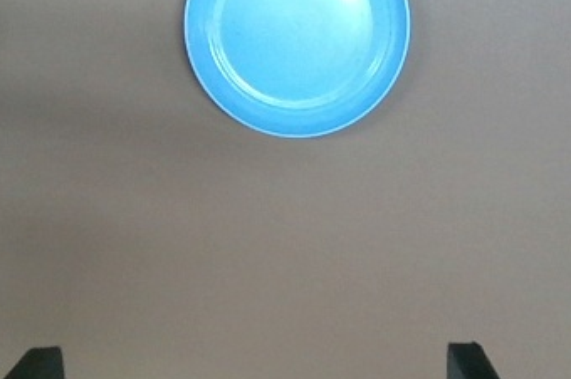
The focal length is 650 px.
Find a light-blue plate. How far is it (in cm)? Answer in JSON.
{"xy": [298, 17], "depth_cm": 58.2}
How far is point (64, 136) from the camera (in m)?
0.613
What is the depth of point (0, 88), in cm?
60.3
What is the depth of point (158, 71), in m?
0.599
